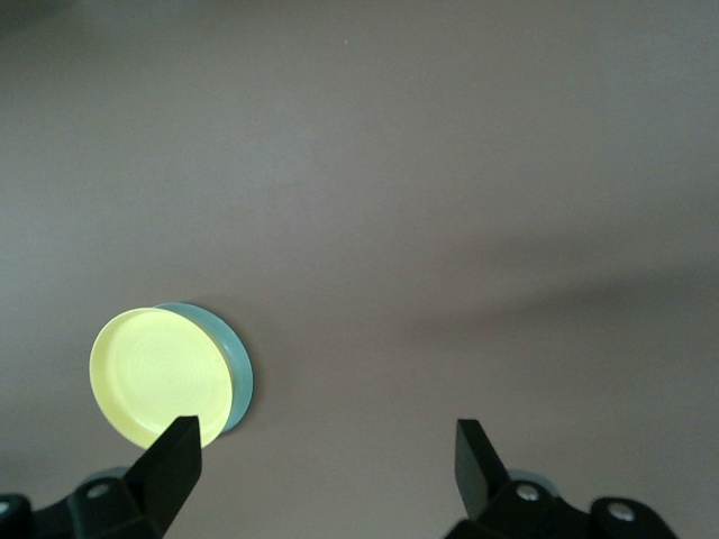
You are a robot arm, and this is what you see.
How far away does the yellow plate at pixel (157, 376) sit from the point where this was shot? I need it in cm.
About 53.7 centimetres.

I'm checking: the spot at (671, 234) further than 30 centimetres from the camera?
Yes.

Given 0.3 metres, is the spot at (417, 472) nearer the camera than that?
No.

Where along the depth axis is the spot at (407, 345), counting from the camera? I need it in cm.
About 49.4 centimetres.

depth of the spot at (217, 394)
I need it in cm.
About 52.3 centimetres.

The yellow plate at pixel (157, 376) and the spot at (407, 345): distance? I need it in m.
About 0.312 metres.

